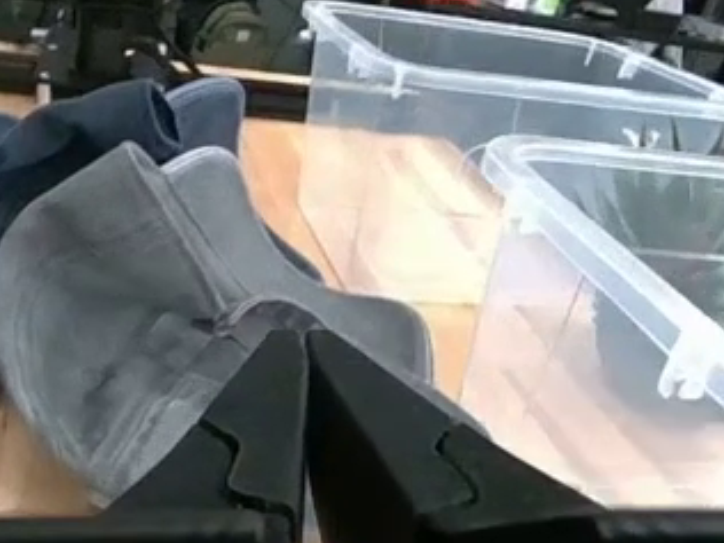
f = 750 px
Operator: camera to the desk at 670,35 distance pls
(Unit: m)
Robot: 2.728 metres
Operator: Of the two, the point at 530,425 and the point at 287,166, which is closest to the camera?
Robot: the point at 530,425
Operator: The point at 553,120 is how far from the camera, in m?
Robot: 0.435 metres
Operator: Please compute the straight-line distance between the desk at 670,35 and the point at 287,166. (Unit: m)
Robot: 2.482 metres
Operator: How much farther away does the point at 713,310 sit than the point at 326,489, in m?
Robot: 0.293 metres
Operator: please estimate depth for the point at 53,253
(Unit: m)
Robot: 0.269 metres
